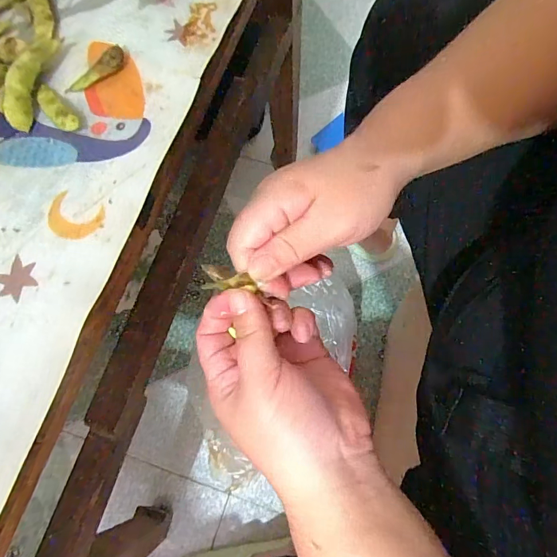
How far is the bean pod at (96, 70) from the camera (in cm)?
23.7
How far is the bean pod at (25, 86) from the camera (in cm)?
23.2
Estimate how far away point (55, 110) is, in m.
0.225
